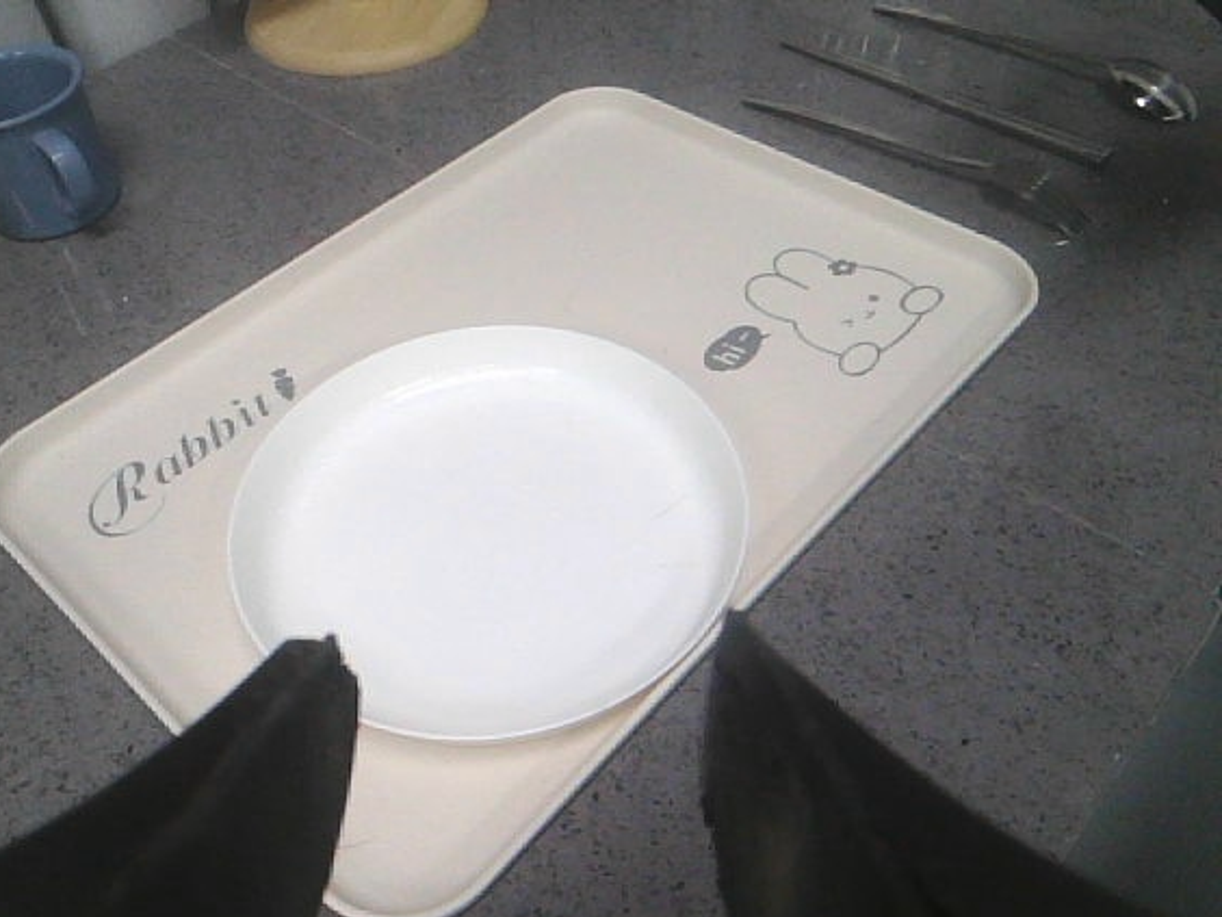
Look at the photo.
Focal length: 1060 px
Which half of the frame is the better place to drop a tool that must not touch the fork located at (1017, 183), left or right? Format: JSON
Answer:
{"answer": "left"}
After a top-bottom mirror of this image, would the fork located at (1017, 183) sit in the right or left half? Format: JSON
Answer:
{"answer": "right"}
